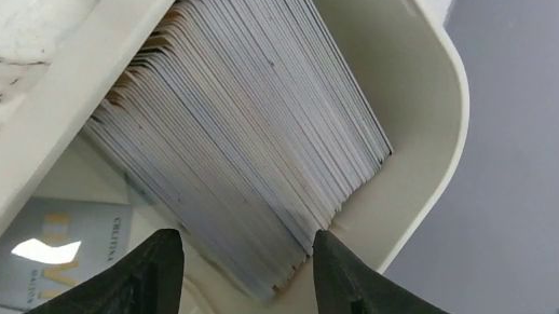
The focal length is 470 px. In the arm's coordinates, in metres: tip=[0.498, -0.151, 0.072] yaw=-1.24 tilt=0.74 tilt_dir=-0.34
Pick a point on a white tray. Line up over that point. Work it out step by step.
White tray: at (389, 33)
Spot straight below the gripper: (246, 239)
Gap right in the image ≈ 0.045 m
Gap up in the image ≈ 0.062 m
Image right, in the arm's axes = (cos(yaw), sin(yaw)) = (cos(-1.24), sin(-1.24)) = (0.325, -0.946)
Image up, in the arm's axes = (-sin(yaw), cos(yaw)) = (0.946, 0.325)
Move = gap right · image right + gap up · image up = 0.045 · (0.325, -0.946) + 0.062 · (0.946, 0.325) = (0.073, -0.022) m
Goal = tip + move = (0.498, -0.151) + (0.073, -0.022) = (0.571, -0.173) m
Length of the move = √(0.073² + (-0.022)²) = 0.076 m
Lined up before the move (within 0.02 m)? 0.076 ≥ 0.02, so no
